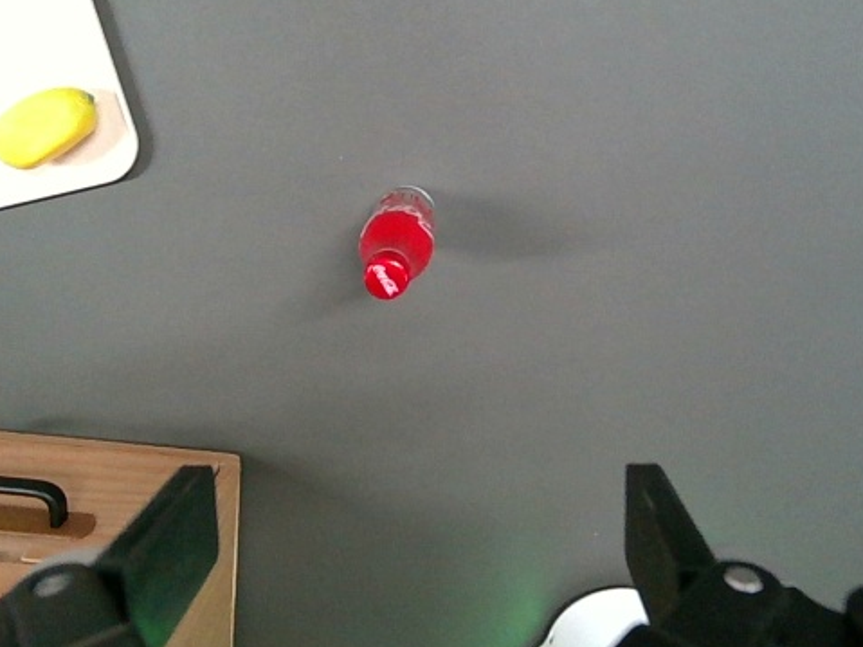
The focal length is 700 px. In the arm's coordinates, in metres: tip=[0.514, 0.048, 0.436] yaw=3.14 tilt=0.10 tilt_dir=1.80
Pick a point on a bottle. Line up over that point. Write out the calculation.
Bottle: pixel (399, 229)
Going straight down, the gripper lands at: (434, 182)
Gap right in the image: about -0.023 m
Gap up in the image: about -0.013 m
Image right, in the arm's axes = (cos(yaw), sin(yaw)) = (cos(3.14), sin(3.14)) = (-1.000, 0.002)
Image up, in the arm's axes = (-sin(yaw), cos(yaw)) = (-0.002, -1.000)
Move = gap right * image right + gap up * image up = -0.023 * (-1.000, 0.002) + (-0.013) * (-0.002, -1.000) = (0.023, 0.013) m
Goal = tip + move = (0.514, 0.048) + (0.023, 0.013) = (0.537, 0.061) m
Distance to move = sqrt(0.023^2 + 0.013^2) = 0.026 m
Already lined up (within 0.02 m)? 0.026 >= 0.02, so no
